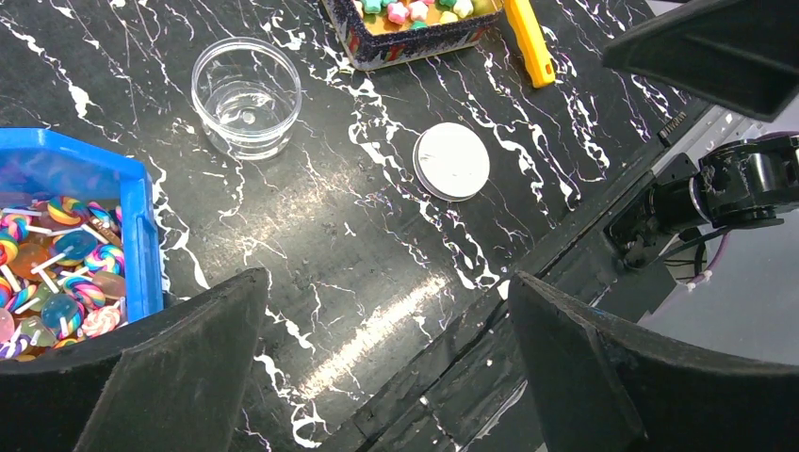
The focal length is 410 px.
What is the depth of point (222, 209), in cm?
34.7
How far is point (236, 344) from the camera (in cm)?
12.1
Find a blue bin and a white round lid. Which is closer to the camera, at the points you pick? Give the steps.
Blue bin: at (54, 165), depth: about 23.7 cm
White round lid: at (450, 153), depth: about 42.3 cm
Compare the depths: 23.7 < 42.3
Closer to the camera: blue bin
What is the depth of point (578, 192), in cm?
48.6
